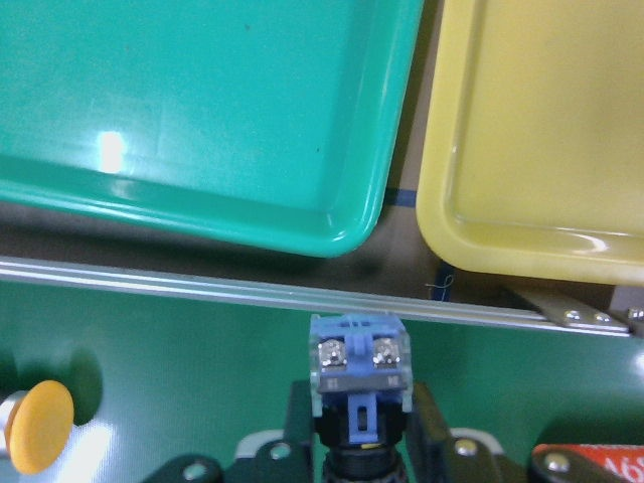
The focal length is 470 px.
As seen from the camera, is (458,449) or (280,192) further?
(280,192)

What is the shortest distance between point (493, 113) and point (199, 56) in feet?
0.536

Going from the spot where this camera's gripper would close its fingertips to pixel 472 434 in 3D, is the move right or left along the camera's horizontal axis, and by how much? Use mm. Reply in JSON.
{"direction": "right", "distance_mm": 36}

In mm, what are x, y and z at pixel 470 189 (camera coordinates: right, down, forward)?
(81, -28, 265)

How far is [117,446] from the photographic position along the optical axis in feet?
0.721

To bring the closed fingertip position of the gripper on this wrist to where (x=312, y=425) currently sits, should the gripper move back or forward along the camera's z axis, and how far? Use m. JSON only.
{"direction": "back", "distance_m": 0.028}

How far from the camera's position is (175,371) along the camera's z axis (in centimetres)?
21.3

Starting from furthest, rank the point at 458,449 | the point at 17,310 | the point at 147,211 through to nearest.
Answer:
the point at 147,211 → the point at 17,310 → the point at 458,449

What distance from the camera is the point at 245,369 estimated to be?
0.213 metres

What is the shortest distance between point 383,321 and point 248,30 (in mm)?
178

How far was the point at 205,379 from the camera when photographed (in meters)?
0.214

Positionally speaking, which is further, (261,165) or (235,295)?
(261,165)

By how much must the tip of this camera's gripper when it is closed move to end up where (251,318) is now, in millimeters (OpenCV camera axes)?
(-45, -24, 49)

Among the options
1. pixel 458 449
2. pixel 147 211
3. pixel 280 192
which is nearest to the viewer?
pixel 458 449

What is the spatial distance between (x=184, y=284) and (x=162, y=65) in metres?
0.122

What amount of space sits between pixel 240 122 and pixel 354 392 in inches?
6.75

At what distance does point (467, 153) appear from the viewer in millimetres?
262

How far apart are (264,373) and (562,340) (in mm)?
138

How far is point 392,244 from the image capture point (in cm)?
27.4

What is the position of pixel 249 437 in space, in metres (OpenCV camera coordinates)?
(-0.032, 0.079, 0.186)

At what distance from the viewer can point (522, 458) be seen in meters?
0.224

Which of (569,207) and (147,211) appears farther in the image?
(569,207)

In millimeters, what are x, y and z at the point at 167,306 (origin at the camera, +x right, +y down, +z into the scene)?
(-71, 30, 206)

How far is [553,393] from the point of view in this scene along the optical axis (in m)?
0.218

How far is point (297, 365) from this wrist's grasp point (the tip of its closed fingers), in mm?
59

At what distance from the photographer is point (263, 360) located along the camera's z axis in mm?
212

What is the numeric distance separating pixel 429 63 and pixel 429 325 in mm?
141
